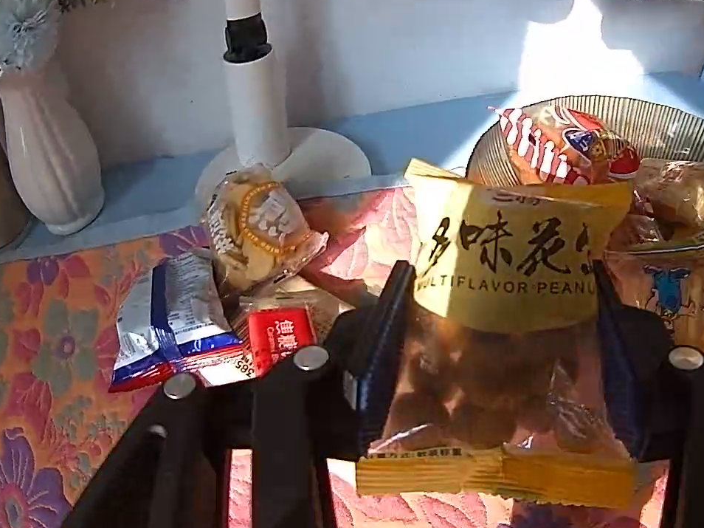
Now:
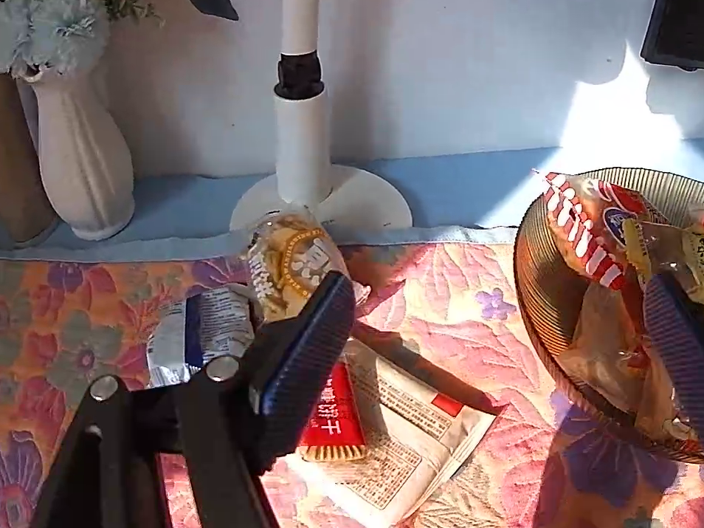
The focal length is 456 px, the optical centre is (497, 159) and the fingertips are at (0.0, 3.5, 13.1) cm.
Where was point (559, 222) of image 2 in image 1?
[520, 153]
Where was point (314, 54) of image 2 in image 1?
[259, 16]
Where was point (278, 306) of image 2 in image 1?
[239, 261]
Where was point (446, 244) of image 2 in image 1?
[405, 188]
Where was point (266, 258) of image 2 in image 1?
[224, 215]
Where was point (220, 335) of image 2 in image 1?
[185, 295]
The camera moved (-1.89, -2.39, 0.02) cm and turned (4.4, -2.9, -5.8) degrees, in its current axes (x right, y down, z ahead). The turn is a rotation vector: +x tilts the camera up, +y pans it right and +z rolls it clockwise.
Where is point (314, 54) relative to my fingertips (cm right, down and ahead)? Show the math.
Same point in image 1: (259, 16)
Lens distortion: too large to triangulate
Depth ≈ 32.5 cm
Right of the camera ≈ -14.1 cm
Down from the camera ≈ -8.1 cm
Offset = (right, down, depth) − fingertips = (-14.1, -8.1, 32.5) − (0.0, 3.5, 13.1) = (-14.1, -11.6, 19.4) cm
If I closed now, would that point be between the fingertips? no
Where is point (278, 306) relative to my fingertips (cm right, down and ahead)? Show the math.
Same point in image 1: (239, 261)
Lens distortion: too large to triangulate
Depth ≈ 24.4 cm
Right of the camera ≈ -13.3 cm
Down from the camera ≈ 8.9 cm
Offset = (right, down, depth) − fingertips = (-13.3, 8.9, 24.4) − (0.0, 3.5, 13.1) = (-13.3, 5.4, 11.3) cm
If I closed now, would that point be between the fingertips? no
